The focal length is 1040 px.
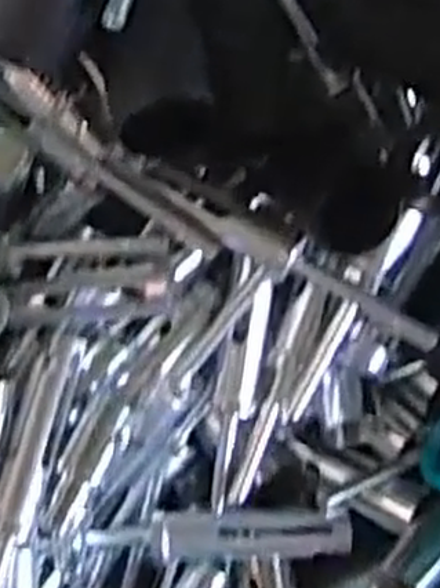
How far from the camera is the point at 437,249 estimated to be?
1.345 ft

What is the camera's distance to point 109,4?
0.31m

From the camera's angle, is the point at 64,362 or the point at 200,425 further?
the point at 200,425

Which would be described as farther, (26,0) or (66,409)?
(66,409)

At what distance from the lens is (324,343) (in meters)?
0.41

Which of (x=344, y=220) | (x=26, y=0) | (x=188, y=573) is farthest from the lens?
(x=188, y=573)

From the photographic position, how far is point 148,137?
0.32 metres

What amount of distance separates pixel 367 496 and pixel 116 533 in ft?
0.33

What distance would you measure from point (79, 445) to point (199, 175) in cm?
11.3

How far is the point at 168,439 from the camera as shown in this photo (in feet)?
1.40

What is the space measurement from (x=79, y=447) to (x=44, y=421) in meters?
0.02

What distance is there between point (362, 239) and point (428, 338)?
0.140 feet

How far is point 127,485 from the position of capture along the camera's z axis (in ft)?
1.40

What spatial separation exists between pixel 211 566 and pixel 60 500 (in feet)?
0.24

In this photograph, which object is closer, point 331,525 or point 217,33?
point 217,33

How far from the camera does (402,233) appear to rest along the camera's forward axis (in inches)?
15.71

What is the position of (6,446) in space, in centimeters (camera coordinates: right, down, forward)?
(-7.9, 5.6, 38.6)

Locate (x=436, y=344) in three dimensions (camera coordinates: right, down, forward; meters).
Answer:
(0.076, 0.017, 0.378)

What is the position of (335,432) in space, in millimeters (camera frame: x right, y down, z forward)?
(45, 54, 415)

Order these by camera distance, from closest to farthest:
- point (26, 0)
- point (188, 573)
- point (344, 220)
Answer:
point (26, 0) < point (344, 220) < point (188, 573)

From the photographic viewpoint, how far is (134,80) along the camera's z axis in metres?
0.32

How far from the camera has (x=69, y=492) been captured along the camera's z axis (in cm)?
39.0

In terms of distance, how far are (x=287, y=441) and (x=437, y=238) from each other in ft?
0.35
